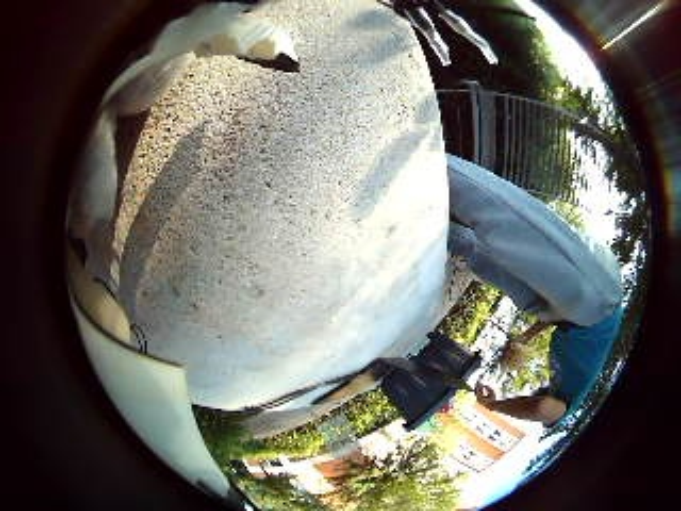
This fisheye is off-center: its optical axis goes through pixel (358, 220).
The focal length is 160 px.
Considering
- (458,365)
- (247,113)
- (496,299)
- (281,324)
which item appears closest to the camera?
(247,113)

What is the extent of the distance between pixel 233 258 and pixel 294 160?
0.236 feet

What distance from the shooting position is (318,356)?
0.19m

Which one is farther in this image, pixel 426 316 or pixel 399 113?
pixel 426 316

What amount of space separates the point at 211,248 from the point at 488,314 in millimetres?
5517

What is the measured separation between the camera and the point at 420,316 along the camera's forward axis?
16.00 inches

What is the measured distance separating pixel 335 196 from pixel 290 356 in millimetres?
190

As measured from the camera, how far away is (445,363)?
1.795ft

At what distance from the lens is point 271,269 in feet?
0.34

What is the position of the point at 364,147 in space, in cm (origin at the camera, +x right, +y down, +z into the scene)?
(0.7, -6.4, 11.1)

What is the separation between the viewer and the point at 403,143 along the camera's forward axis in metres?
0.13

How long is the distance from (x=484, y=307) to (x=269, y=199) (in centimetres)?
502.7

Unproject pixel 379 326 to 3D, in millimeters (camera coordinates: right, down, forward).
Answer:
(43, 162, 258)

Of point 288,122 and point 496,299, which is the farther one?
point 496,299

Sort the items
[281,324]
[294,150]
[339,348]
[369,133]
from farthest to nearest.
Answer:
[339,348]
[281,324]
[369,133]
[294,150]

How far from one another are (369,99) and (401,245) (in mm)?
156

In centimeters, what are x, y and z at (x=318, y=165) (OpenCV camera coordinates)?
(-2.4, -4.4, 9.6)

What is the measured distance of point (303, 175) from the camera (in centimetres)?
9.4

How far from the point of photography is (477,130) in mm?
313

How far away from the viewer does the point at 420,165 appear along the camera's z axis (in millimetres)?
157

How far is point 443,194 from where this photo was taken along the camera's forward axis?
0.21 metres

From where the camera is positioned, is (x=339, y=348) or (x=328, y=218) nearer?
(x=328, y=218)

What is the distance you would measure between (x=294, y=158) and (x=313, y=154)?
13 millimetres
